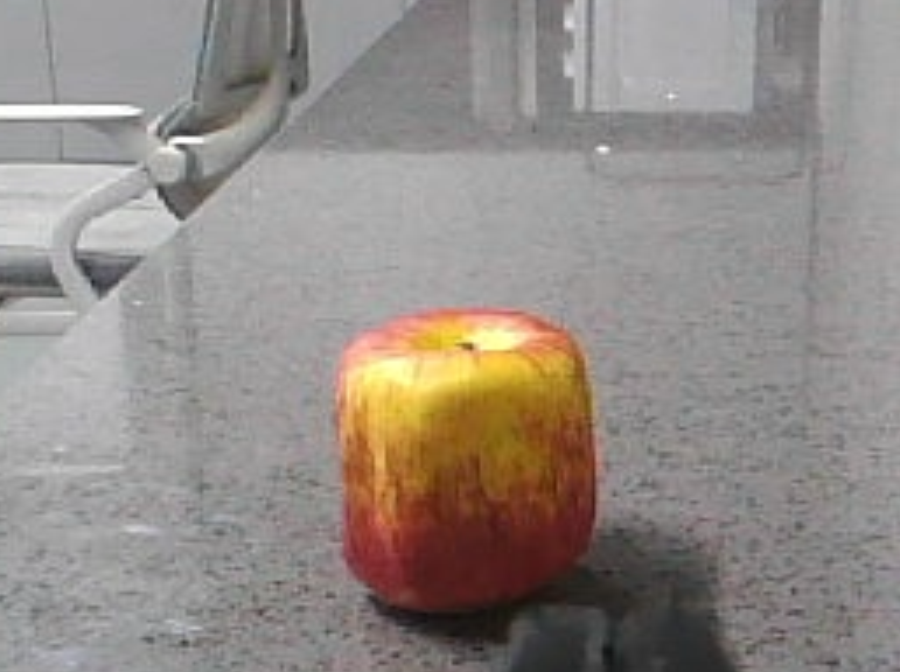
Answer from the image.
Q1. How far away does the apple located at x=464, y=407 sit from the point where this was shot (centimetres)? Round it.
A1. 40cm

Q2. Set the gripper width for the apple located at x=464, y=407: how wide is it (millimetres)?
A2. 59mm

